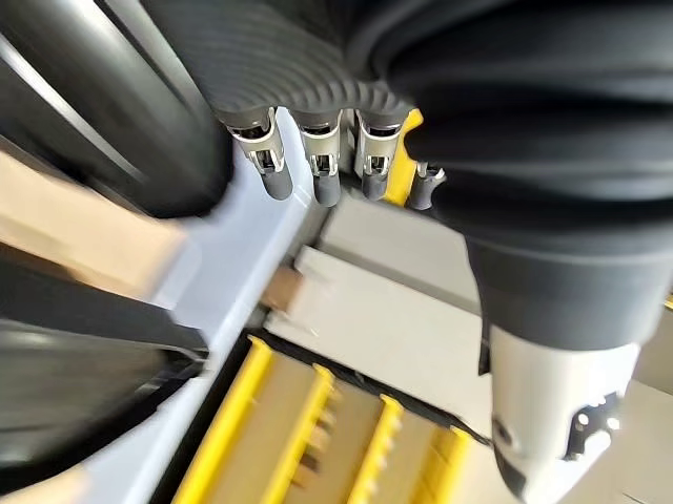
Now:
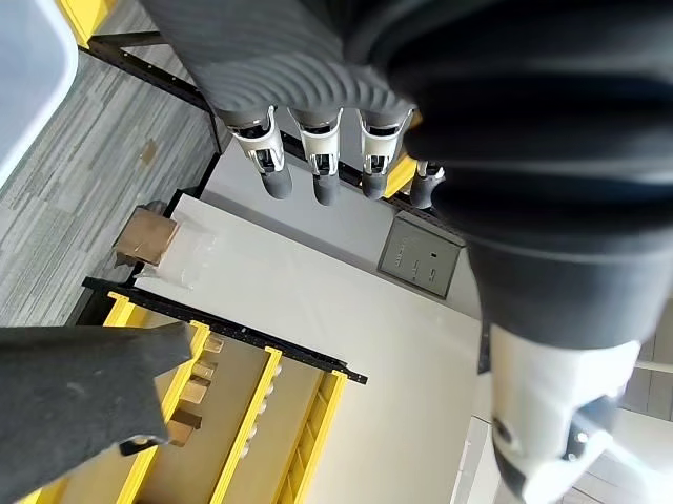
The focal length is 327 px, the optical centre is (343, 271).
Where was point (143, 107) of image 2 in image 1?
hidden
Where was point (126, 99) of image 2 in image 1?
hidden
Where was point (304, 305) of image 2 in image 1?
[414, 352]
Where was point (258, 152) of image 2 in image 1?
on the gripper
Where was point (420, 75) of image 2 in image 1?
on the gripper
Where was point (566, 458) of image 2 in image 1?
on the gripper
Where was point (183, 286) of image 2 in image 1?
[304, 330]
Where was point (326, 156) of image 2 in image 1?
on the gripper
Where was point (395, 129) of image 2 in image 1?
on the gripper
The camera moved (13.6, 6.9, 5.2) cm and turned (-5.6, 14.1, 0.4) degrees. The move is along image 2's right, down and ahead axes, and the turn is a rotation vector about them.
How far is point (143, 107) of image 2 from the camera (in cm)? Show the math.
Match in image 1: hidden, so can't triangulate
Estimated depth ≈ 107.1 cm
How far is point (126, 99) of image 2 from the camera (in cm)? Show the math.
Match in image 1: hidden, so can't triangulate
Estimated depth ≈ 99.0 cm
